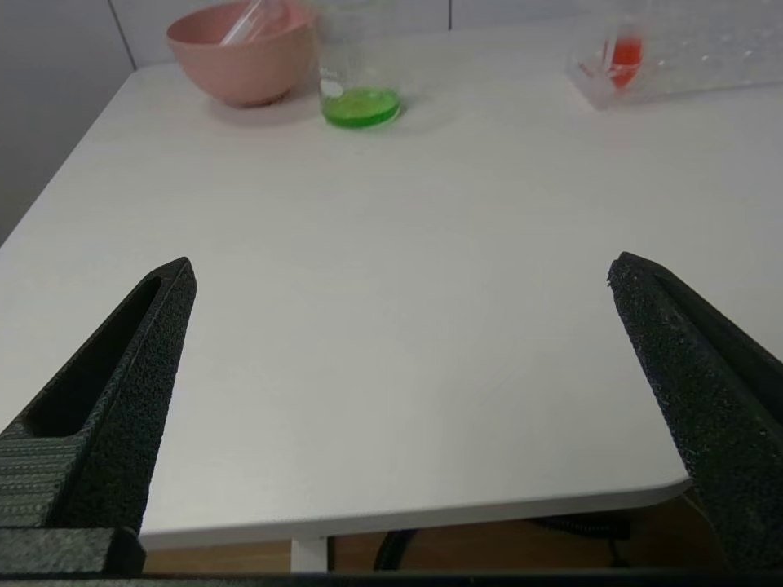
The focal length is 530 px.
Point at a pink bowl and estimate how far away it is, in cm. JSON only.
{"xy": [248, 74], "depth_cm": 49.0}
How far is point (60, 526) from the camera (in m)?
0.066
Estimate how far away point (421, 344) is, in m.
0.290
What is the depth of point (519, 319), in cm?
29.4
